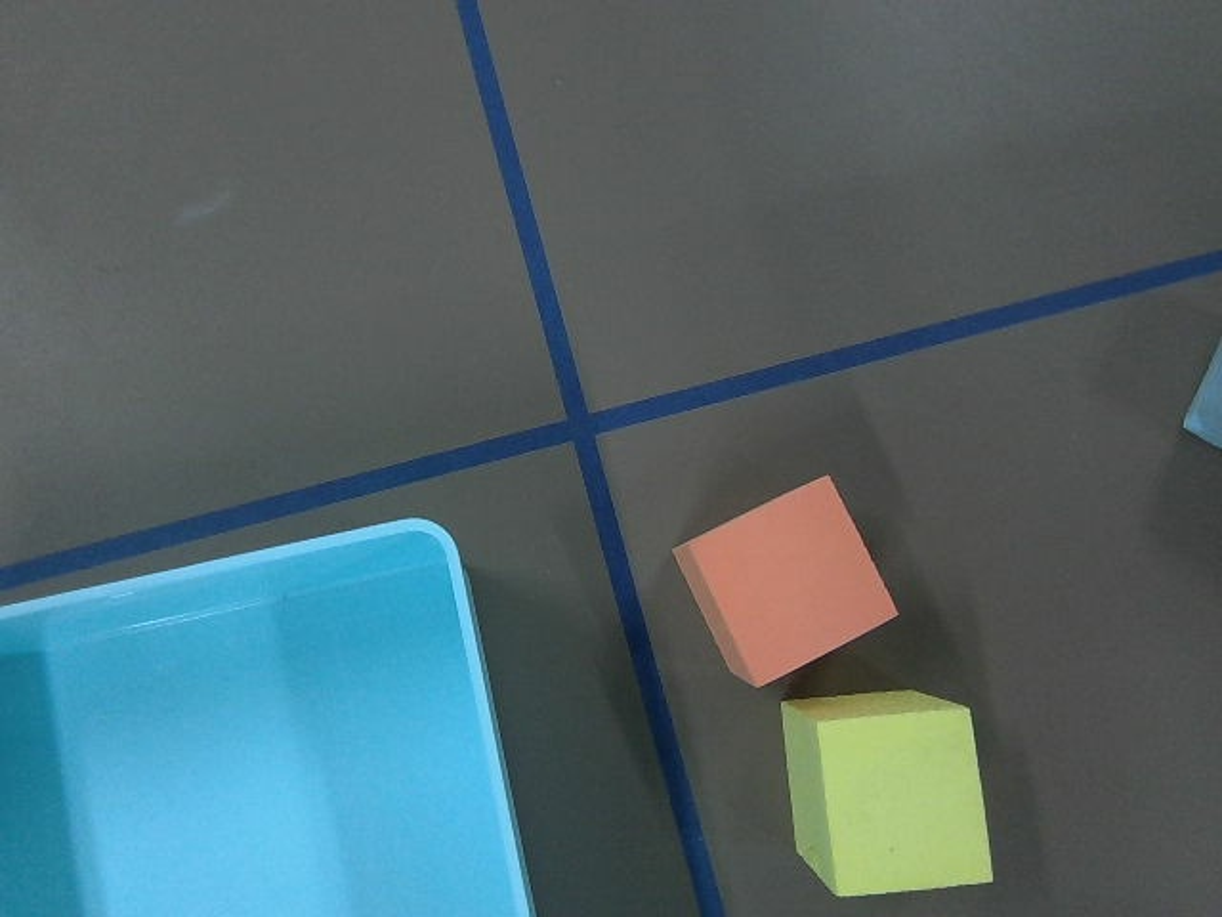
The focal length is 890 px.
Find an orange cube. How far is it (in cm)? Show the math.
Pixel: (787, 583)
Edge pixels: (750, 512), (821, 654)
Size in the image = √((821 − 750)² + (654 − 512)²) = 159 px
True size ≈ 6.0 cm
Depth = focal length × true size ÷ size in the image = 890 × 6.0 ÷ 159 = 33.6 cm
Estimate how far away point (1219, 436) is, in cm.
40.9
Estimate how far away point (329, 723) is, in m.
0.38
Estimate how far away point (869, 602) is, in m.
0.34
